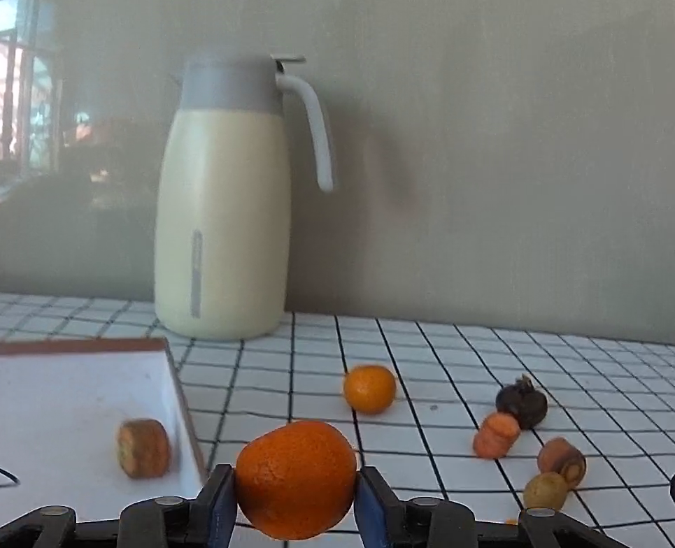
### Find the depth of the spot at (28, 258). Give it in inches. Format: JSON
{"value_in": 23}

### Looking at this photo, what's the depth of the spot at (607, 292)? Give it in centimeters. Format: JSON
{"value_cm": 65}

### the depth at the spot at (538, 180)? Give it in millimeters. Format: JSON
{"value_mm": 618}

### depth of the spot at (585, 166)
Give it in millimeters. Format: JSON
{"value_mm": 617}

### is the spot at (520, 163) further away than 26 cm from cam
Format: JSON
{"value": true}

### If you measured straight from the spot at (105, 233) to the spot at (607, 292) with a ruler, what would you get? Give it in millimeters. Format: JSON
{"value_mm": 660}

